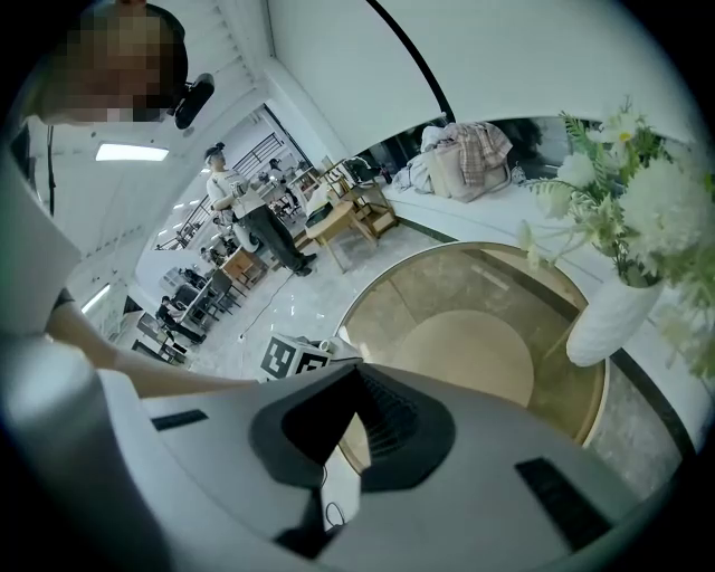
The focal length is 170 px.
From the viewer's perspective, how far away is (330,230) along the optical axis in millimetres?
1357

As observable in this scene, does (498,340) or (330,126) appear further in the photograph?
(330,126)

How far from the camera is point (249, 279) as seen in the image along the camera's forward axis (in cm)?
349.8

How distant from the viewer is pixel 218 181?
4.129 feet

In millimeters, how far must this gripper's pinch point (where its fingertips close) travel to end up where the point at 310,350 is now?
140

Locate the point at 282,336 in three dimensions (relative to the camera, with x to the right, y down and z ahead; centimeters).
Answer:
(-10.9, 8.2, 22.7)

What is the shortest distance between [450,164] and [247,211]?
5.774 ft

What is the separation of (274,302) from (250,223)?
107.5cm

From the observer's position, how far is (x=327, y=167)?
2.562 meters

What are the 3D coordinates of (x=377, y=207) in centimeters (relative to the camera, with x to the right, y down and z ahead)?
(24.0, -87.5, 190.8)

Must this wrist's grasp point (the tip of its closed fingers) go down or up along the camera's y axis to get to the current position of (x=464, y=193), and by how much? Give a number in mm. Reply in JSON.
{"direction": "up", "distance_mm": 429}

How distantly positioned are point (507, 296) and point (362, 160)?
4.567ft

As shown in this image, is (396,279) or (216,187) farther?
(216,187)

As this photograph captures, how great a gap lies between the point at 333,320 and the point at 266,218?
129.8cm

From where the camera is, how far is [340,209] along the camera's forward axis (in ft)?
4.900

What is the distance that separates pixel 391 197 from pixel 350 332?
1284mm

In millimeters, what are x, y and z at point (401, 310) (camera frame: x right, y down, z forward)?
(161, 105, 590)

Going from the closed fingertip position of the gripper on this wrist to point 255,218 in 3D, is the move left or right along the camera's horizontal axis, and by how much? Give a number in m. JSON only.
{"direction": "left", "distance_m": 1.045}

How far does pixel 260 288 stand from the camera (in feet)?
9.594

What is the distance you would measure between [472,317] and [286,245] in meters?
1.894

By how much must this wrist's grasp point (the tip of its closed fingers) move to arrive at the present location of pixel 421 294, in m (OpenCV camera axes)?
(0.237, -0.005, 0.469)

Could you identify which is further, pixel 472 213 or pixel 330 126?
pixel 330 126

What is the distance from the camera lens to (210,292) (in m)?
3.296

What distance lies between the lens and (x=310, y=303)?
1611 mm

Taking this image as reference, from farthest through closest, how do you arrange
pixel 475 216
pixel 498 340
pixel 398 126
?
pixel 398 126 → pixel 475 216 → pixel 498 340

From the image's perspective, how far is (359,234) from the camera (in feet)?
6.681

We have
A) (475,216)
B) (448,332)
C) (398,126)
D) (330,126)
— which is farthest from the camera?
(330,126)
